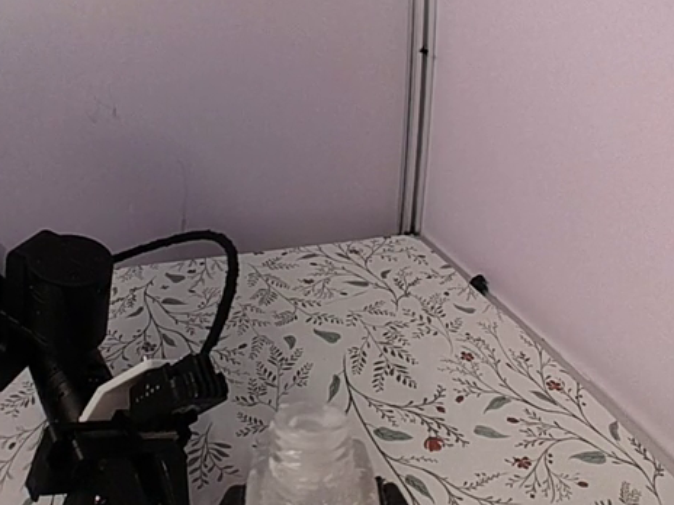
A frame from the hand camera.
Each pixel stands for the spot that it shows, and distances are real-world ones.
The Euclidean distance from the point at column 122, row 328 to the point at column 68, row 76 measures 13.7 inches.
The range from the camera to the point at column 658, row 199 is 14.4 inches.
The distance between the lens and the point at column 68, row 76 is 22.1 inches.
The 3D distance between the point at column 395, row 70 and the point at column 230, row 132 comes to 10.3 inches.
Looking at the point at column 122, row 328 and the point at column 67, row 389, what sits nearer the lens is the point at column 67, row 389.
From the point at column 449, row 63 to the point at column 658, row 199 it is 14.8 inches.
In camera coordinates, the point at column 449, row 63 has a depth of 25.5 inches.
